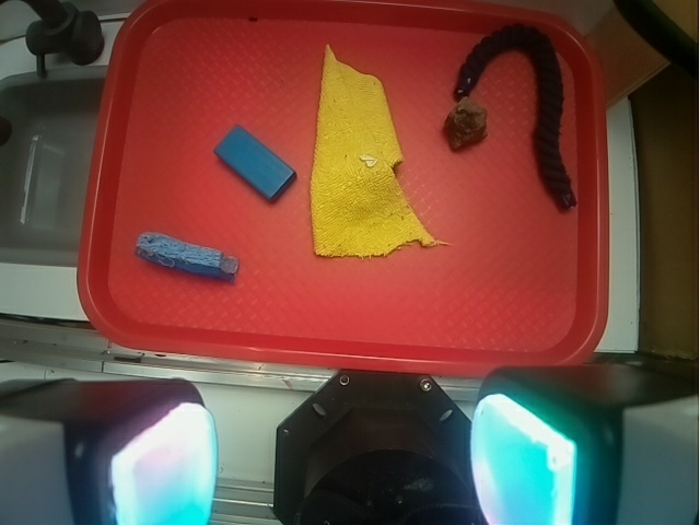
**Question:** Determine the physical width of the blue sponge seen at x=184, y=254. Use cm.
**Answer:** 2.2 centimetres or so.

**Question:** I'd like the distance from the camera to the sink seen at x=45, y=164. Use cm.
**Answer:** Roughly 30.0 centimetres from the viewpoint.

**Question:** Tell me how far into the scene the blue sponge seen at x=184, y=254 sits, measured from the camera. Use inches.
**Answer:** Depth: 10.7 inches.

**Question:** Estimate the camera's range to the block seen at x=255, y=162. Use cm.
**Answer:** Roughly 28.2 centimetres.

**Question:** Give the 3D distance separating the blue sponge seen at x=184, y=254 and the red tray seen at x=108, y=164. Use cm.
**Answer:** About 10.5 centimetres, straight-line.

